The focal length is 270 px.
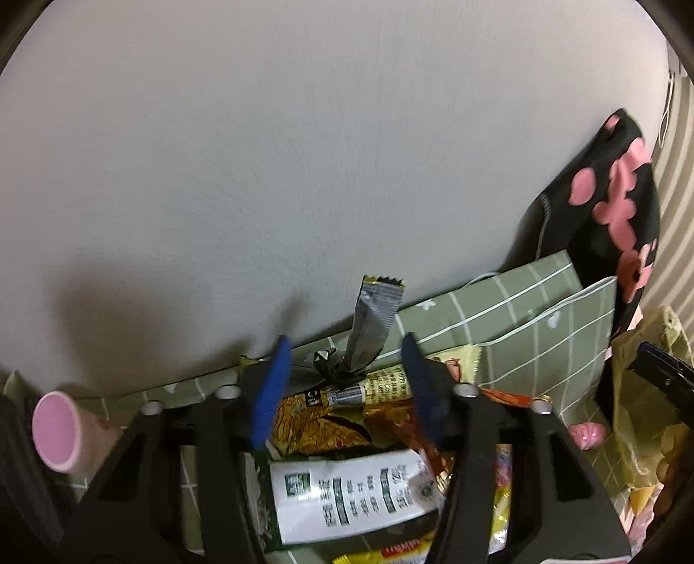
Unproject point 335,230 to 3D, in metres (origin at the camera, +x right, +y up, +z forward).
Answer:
(-0.004, 0.022, 0.121)

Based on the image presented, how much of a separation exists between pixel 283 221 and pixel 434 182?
0.08 meters

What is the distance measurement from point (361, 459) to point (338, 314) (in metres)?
0.09

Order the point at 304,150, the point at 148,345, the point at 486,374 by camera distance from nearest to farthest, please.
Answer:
the point at 304,150, the point at 148,345, the point at 486,374

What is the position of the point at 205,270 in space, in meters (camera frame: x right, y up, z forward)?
(-0.060, 0.003, 0.104)

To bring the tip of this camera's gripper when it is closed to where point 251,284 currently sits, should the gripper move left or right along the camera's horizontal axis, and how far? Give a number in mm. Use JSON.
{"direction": "left", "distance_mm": 44}

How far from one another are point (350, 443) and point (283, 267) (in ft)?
0.33

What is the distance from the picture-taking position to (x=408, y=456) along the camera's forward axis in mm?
123

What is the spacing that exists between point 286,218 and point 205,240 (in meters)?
0.03

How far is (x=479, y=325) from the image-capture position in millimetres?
176

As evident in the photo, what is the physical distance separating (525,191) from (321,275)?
17.2 cm

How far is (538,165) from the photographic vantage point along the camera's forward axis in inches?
5.93

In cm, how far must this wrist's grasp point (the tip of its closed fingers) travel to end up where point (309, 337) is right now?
5.1

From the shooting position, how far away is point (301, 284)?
137 mm

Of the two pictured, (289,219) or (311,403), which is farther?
(311,403)

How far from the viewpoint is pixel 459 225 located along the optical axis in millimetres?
159

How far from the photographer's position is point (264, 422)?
0.08 metres

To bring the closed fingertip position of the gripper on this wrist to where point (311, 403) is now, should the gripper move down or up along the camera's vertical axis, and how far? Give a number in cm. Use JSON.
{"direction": "down", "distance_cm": 3.3}

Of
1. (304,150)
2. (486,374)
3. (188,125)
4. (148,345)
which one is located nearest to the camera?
(188,125)

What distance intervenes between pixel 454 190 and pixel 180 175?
0.434ft

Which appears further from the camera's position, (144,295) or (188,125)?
(144,295)

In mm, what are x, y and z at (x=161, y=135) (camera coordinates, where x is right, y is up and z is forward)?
(-57, 44, 60)

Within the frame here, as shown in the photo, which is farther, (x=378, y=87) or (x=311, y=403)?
(x=311, y=403)

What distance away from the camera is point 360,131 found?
9.0 centimetres

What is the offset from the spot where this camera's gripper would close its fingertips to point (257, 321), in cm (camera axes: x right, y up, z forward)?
(-4.8, 1.1, 1.2)

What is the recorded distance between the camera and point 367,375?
0.14m

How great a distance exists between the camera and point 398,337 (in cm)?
17.0
